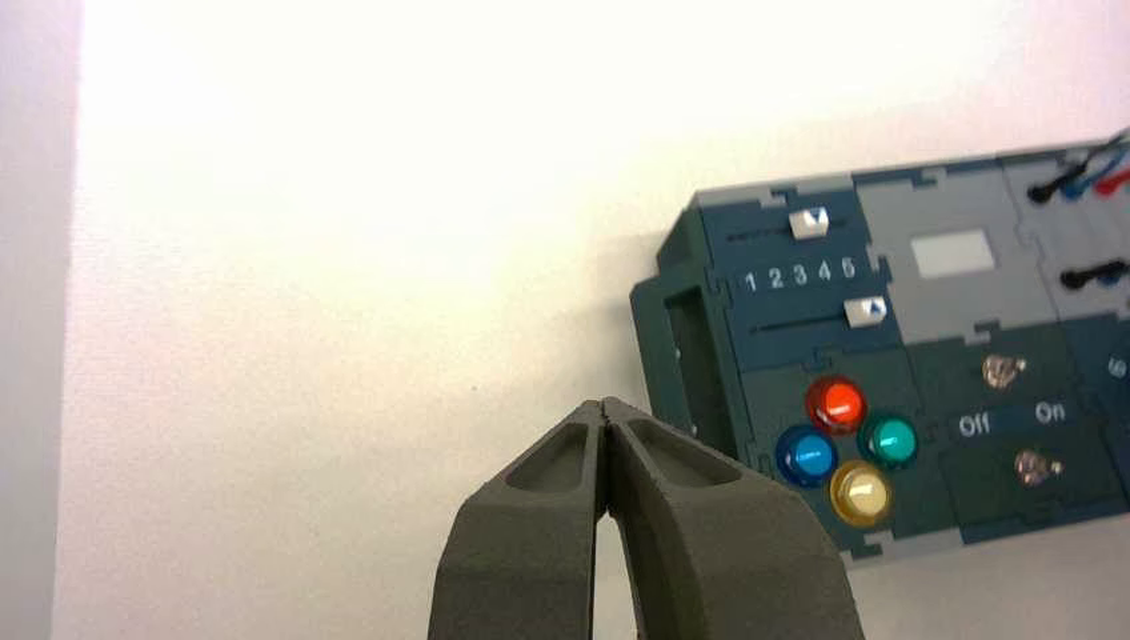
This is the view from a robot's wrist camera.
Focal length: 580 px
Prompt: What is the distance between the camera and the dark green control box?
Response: About 32.4 centimeters.

